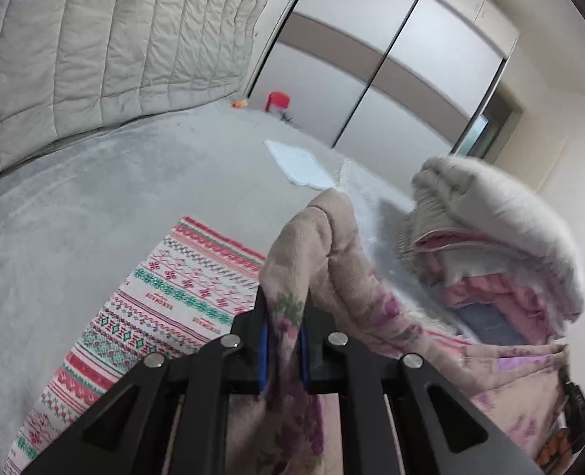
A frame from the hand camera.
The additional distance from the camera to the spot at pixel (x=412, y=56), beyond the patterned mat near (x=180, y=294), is 105.9 cm.
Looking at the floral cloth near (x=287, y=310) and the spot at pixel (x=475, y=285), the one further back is the spot at pixel (x=475, y=285).
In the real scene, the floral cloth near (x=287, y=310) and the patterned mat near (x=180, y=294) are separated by 28.4 cm, point to point.
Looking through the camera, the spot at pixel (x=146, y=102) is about 53.3 cm away.
